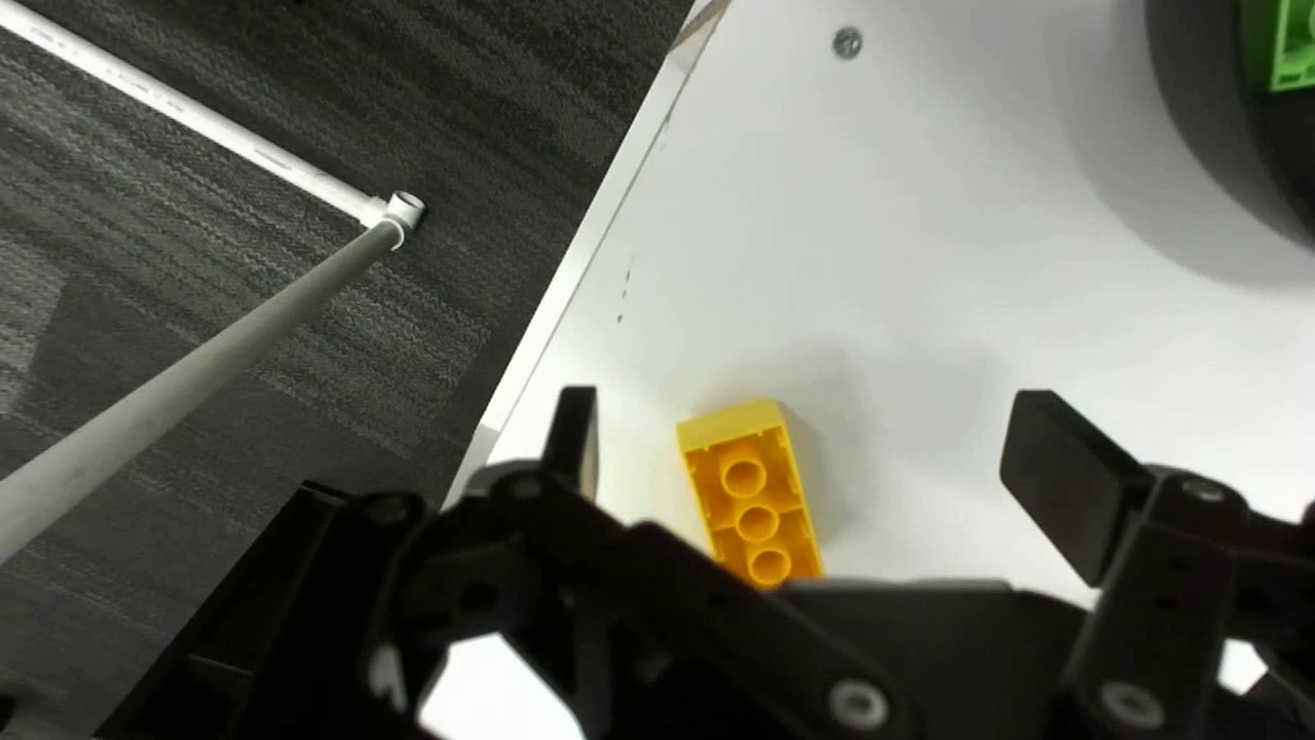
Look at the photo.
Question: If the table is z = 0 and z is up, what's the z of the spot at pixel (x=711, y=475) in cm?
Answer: about 1.9 cm

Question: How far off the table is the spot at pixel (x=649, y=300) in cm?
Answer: about 0.0 cm

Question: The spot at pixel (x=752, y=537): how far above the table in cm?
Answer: about 2.5 cm

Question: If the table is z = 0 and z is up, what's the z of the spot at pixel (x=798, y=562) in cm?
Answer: about 2.1 cm

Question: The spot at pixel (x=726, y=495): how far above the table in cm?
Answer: about 1.9 cm

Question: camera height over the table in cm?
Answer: about 21.7 cm

